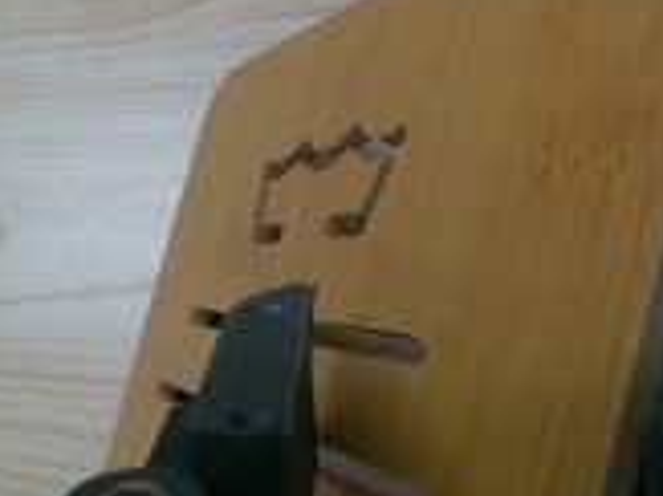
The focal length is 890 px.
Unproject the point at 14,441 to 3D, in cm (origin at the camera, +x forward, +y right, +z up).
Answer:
(19.9, -7.1, -4.4)

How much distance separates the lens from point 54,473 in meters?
0.19

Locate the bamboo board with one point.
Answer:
[477,323]

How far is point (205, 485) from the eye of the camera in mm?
74

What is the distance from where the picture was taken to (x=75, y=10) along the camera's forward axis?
0.22 metres

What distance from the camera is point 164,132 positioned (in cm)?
20.4

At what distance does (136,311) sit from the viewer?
0.644 ft

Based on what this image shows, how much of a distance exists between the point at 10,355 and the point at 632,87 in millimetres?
168

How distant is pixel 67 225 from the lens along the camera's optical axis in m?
0.21

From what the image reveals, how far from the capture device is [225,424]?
0.07m

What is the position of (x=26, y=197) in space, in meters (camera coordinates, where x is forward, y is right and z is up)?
(0.211, -0.072, 0.012)

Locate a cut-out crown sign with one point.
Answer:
[331, 184]

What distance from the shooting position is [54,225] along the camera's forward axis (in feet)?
0.68
